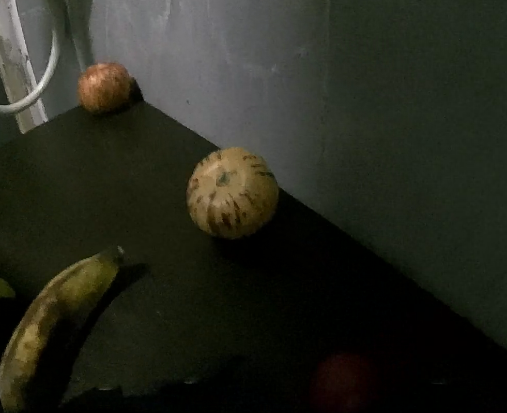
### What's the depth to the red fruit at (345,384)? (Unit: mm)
138mm

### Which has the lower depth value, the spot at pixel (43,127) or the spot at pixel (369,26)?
the spot at pixel (369,26)

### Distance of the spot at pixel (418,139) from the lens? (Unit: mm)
171mm

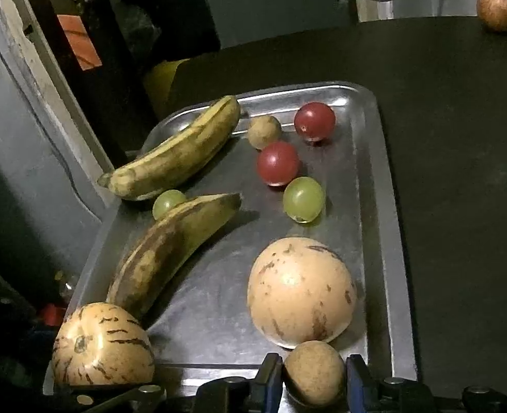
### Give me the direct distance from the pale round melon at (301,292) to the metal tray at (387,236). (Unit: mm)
72mm

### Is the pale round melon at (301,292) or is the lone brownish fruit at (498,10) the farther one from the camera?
the lone brownish fruit

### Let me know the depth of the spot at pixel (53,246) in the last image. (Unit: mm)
1081mm

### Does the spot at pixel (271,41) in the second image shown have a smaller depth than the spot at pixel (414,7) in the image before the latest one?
no

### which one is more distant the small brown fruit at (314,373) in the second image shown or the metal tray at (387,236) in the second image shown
the metal tray

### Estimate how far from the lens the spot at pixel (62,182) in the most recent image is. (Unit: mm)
944mm

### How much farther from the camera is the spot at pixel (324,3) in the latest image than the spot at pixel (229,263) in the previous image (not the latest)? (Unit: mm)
842mm

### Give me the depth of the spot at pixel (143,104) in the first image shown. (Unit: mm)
433mm

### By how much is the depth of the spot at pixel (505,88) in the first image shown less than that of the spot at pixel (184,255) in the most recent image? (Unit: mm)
118mm

